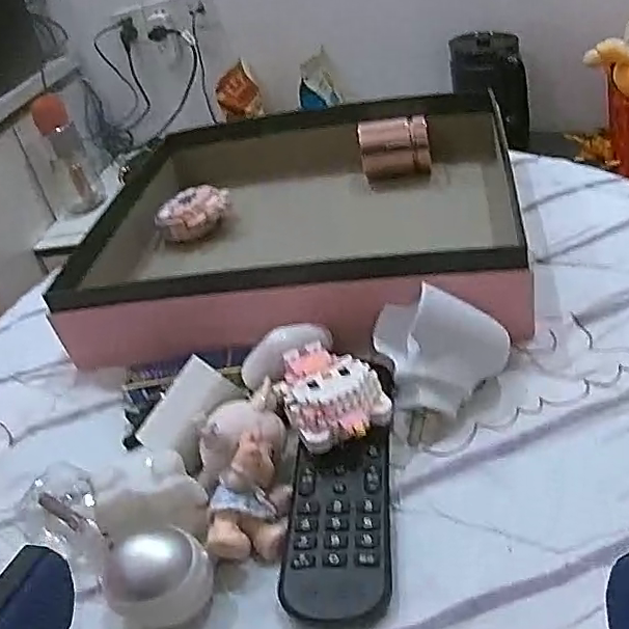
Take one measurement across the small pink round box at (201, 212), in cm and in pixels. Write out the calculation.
Actual size ≈ 5.9 cm
Endpoints: (154, 222), (231, 207)
Size in the image = √((231 − 154)² + (222 − 207)²) = 78 px
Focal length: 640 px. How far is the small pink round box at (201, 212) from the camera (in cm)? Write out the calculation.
Distance from the camera = focal length × actual size / size in the image = 640 × 5.9 / 78 = 48.4 cm
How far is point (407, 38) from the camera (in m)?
1.133
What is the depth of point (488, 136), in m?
0.474
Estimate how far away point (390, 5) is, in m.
1.091
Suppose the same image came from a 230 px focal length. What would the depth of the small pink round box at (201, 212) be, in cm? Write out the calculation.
Distance from the camera = focal length × actual size / size in the image = 230 × 5.9 / 78 = 17.4 cm
